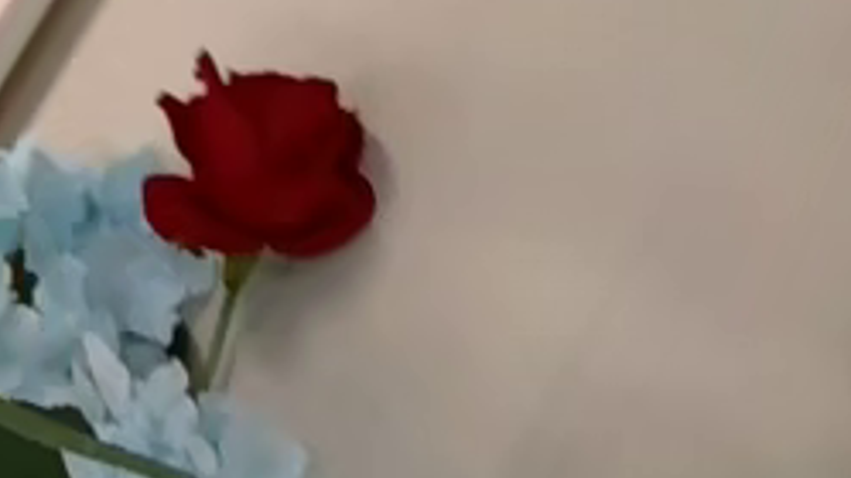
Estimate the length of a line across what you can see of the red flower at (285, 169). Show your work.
Physical size ≈ 7.4 cm
Endpoints: (180, 148), (371, 186)
Size in pixels = √((371 − 180)² + (186 − 148)²) = 195 px
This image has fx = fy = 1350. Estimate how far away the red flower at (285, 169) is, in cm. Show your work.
Distance from the camera = focal length × physical size / size in pixels = 1350 × 7.4 / 195 = 51.2 cm
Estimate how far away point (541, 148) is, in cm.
47.4
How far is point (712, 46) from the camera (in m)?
0.442
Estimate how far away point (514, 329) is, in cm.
45.0
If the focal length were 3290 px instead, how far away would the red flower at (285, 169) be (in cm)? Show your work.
Distance from the camera = focal length × physical size / size in pixels = 3290 × 7.4 / 195 = 124.9 cm
